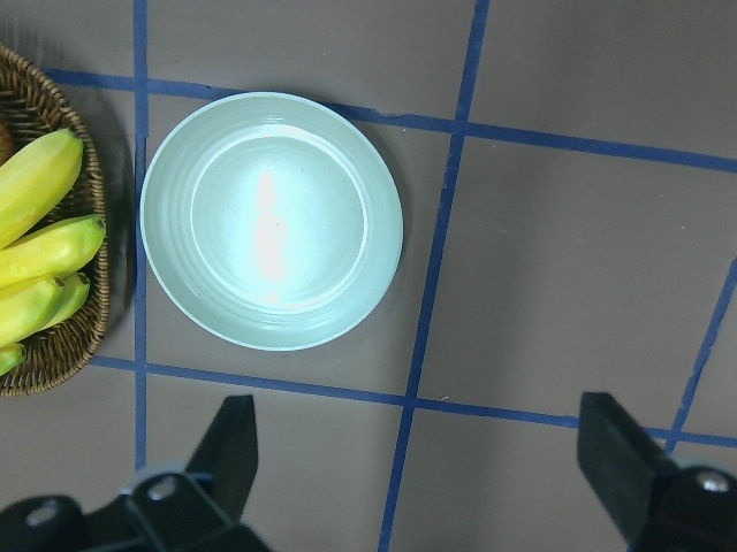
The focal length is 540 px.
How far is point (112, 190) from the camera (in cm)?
42.2
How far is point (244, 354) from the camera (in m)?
0.463
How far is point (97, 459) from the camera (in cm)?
50.2
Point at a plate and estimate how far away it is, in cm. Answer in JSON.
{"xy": [272, 209], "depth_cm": 41.6}
